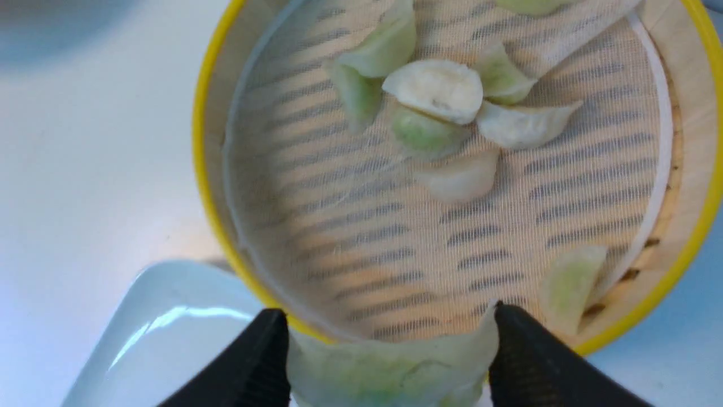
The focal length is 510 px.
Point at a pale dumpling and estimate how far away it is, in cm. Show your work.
Location: (521, 128)
Endpoints: (477, 125), (566, 125)
Size in the image = 566 - 477 = 89 px
Real size ≈ 4.4 cm
Depth = focal length * real size / size in the image = 510 * 4.4 / 89 = 25.2 cm
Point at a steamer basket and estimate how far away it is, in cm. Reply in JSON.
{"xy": [674, 18], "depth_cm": 25.1}
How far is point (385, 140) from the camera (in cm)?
29.1
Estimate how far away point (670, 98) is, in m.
0.265
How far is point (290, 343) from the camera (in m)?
0.110
